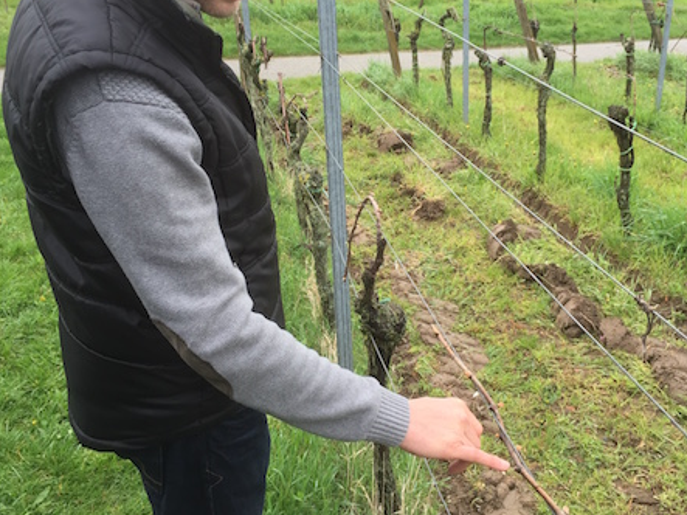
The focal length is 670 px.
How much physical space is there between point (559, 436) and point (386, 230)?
2379 millimetres

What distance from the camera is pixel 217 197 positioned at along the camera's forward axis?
3.71ft

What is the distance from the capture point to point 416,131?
735 centimetres

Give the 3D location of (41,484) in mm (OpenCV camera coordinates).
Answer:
(-1223, 918, 2780)

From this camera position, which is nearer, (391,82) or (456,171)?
(456,171)

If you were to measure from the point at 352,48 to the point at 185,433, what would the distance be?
443 inches

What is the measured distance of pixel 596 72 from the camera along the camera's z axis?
927 centimetres

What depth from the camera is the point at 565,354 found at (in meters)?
3.66

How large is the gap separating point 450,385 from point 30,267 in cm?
292

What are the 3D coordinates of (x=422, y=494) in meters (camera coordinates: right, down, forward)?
(0.29, 0.85, 2.47)

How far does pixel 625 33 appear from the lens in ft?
41.9

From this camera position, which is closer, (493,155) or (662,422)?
(662,422)

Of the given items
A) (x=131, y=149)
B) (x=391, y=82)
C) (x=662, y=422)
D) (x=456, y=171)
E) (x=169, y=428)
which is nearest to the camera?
(x=131, y=149)

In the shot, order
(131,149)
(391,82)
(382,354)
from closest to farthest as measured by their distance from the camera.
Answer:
(131,149), (382,354), (391,82)

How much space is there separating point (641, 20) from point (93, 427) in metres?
14.7

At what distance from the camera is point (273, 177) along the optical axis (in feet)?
18.9

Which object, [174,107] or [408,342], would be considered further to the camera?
[408,342]

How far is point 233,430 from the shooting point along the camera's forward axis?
56.3 inches

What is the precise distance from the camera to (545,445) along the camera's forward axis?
3.06m

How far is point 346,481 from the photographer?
2.52 meters

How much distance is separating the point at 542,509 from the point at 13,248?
3818mm

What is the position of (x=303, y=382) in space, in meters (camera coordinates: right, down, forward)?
(-0.06, 0.18, 0.99)

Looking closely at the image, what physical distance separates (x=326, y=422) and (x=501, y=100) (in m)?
7.63
